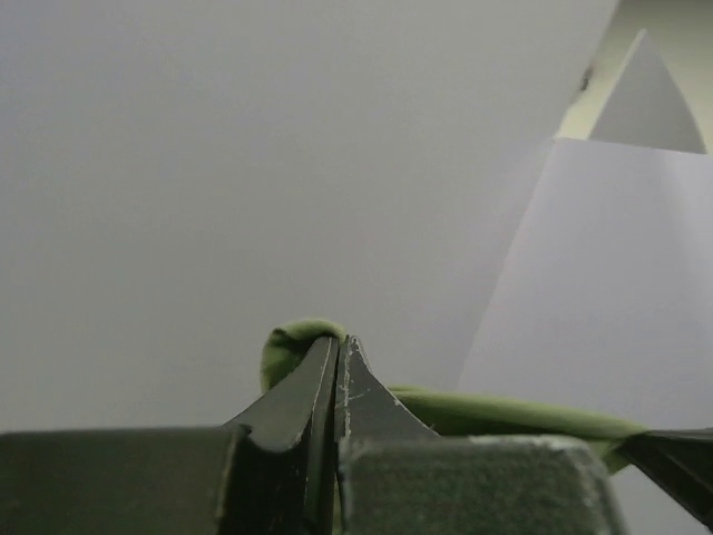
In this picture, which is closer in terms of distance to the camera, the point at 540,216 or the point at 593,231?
the point at 593,231

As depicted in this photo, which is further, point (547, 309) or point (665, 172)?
point (547, 309)

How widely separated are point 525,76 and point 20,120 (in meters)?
0.70

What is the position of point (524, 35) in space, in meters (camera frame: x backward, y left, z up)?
(-0.687, -0.256, 0.377)

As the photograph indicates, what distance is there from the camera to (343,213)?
59.4cm

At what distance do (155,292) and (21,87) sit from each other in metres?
0.22

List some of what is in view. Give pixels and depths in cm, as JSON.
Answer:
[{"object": "plain pale wall", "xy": [224, 167], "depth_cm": 46.6}]

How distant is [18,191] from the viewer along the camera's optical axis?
0.36 meters

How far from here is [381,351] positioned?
0.78 m

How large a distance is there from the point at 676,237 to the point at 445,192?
0.39 meters

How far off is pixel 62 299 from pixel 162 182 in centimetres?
14.7

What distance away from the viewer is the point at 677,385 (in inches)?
27.75

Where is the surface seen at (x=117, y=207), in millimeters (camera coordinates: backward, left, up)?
(-415, 237, 61)

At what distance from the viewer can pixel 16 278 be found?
385mm

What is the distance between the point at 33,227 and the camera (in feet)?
1.24

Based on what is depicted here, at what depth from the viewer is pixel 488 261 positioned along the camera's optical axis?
2.932 ft

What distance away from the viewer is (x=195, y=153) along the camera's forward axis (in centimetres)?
44.1

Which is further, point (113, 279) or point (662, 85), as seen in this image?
point (662, 85)
